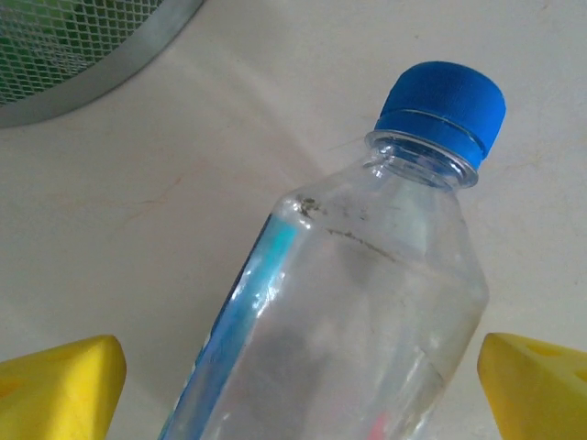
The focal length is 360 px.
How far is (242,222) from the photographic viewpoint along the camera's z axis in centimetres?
13.3

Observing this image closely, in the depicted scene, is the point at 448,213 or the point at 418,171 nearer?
the point at 418,171

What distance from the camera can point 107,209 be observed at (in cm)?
14.0

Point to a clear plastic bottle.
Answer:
[348,303]

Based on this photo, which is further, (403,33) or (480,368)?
(403,33)

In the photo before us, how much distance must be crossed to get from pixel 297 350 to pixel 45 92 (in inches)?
5.10

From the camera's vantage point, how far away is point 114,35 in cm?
12.3

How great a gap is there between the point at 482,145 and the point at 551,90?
60mm

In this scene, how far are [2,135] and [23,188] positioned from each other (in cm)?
2.5

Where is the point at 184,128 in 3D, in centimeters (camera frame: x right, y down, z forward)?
(-4.2, -3.5, 13.9)

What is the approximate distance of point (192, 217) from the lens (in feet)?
0.444

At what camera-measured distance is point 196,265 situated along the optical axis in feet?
0.438

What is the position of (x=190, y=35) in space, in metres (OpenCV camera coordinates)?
(-0.041, -0.073, 0.142)

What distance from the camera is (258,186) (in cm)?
13.3

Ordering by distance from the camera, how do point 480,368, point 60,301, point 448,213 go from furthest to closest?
point 60,301 > point 448,213 > point 480,368

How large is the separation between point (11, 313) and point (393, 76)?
173mm

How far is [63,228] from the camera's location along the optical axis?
0.142 meters

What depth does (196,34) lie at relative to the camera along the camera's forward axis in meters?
0.141
